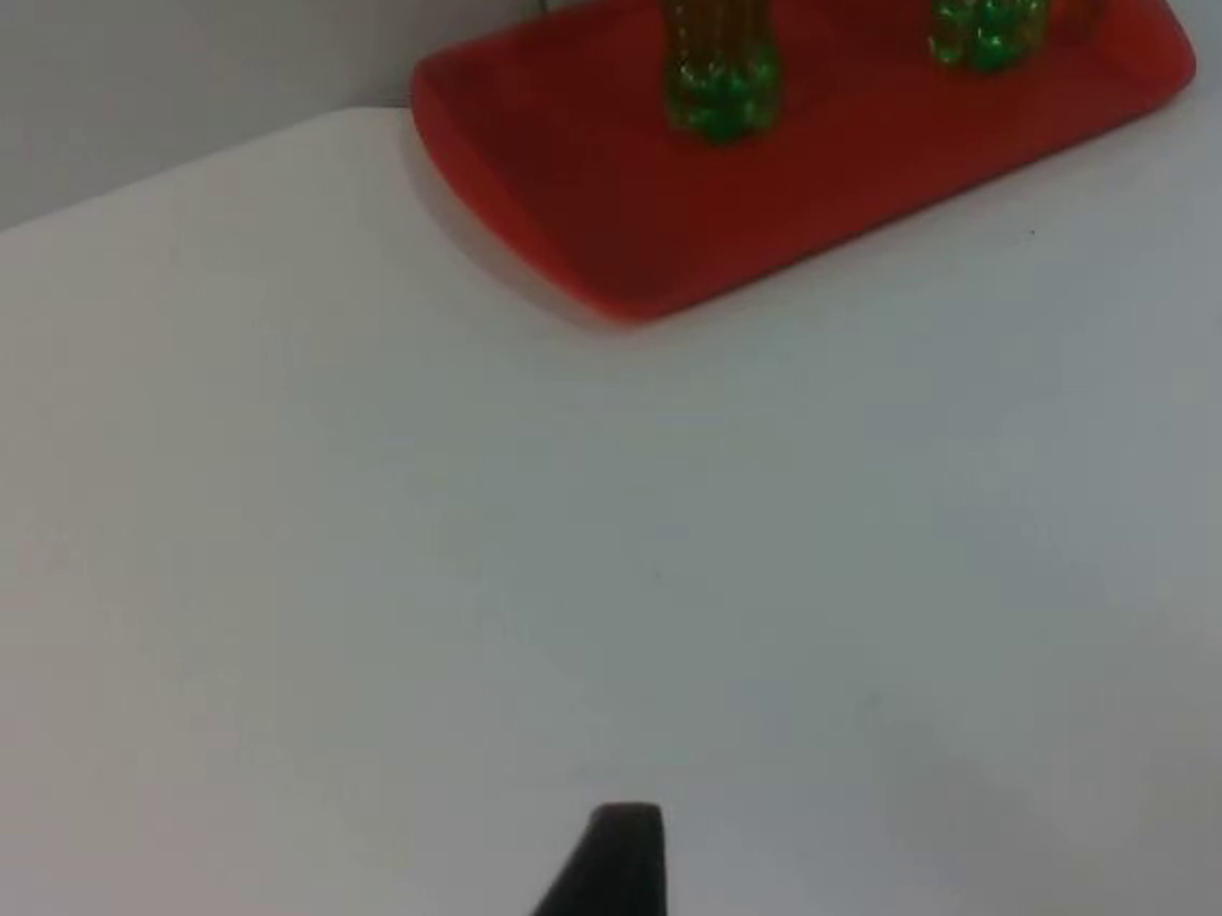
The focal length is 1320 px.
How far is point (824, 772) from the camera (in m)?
0.452
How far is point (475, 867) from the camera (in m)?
0.438
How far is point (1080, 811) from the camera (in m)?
0.437
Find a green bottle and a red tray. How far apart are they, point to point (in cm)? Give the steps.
Green bottle: pixel (988, 31), depth ≈ 69.5 cm
Red tray: pixel (649, 220), depth ≈ 65.0 cm
Gap across the image ≈ 20.6 cm
Depth gap = 69.5 - 65.0 = 4.5 cm
Straight-line distance = sqrt(gap across the image^2 + depth gap^2) = sqrt(20.6^2 + 4.5^2) = 21.1 cm
